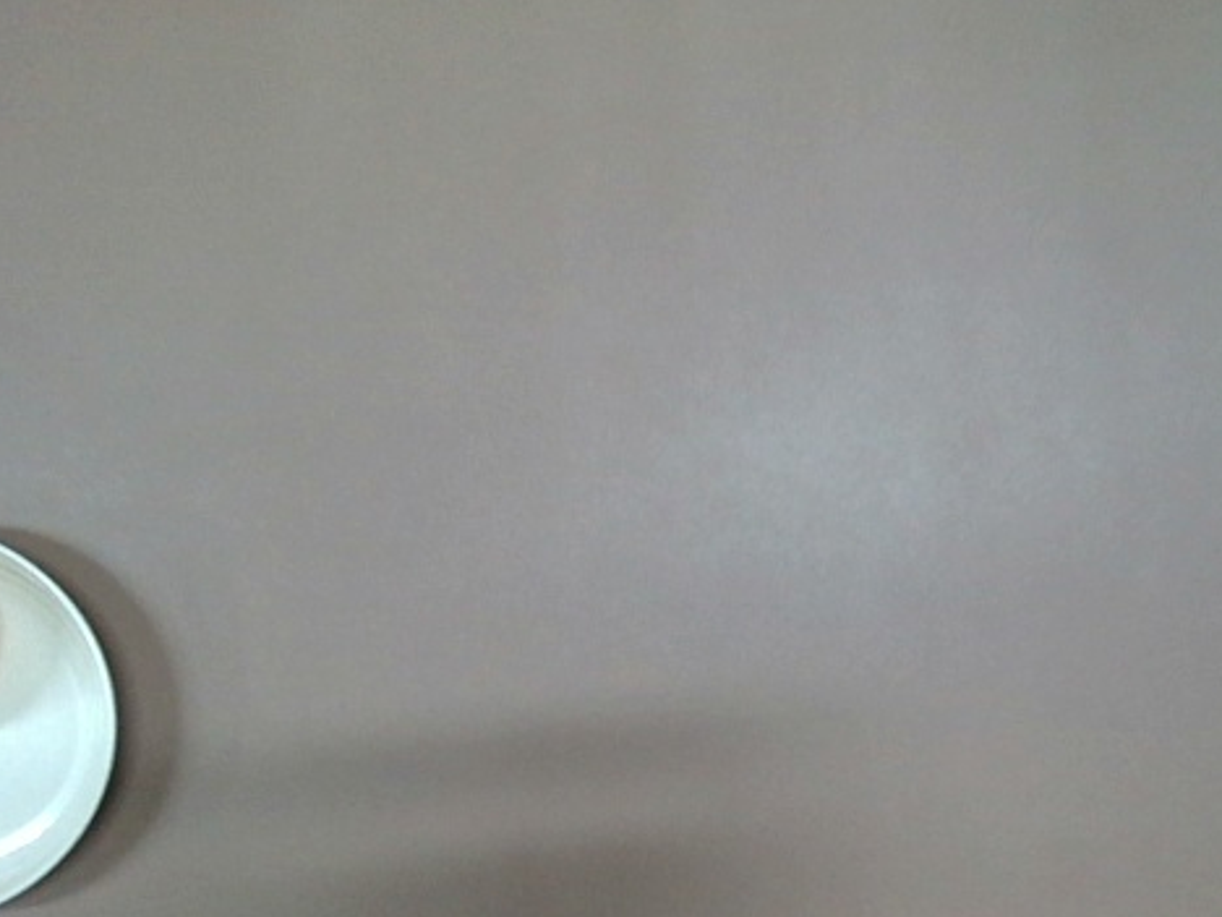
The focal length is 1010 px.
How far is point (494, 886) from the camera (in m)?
0.513
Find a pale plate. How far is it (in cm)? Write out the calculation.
Location: (11, 772)
Edges: (16, 555), (16, 894)
Span in pixels = 894 - 555 = 339 px
Real span: about 16.3 cm
Depth = focal length * real span / span in pixels = 1010 * 16.3 / 339 = 48.6 cm
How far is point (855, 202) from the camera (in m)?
0.503
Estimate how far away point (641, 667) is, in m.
0.511
